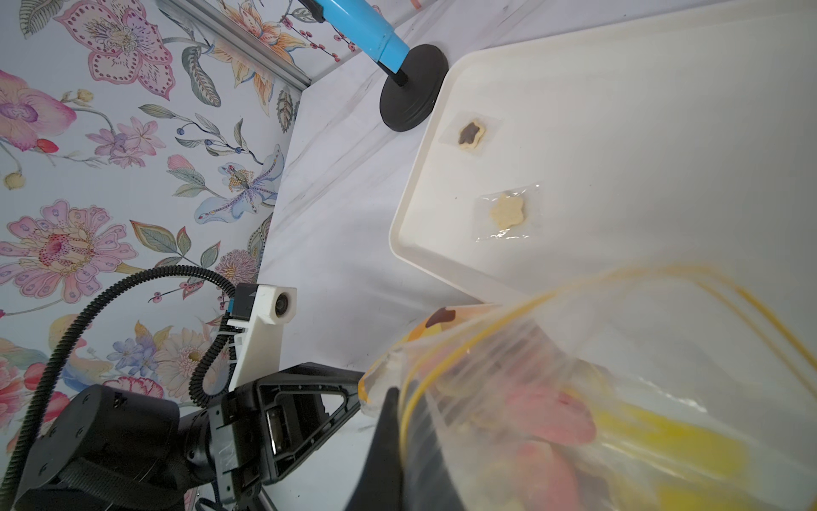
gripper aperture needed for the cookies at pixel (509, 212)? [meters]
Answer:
0.030
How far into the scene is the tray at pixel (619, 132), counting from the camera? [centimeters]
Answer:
21.5
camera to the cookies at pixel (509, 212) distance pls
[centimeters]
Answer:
26.0
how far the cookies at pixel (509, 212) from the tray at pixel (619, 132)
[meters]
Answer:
0.095
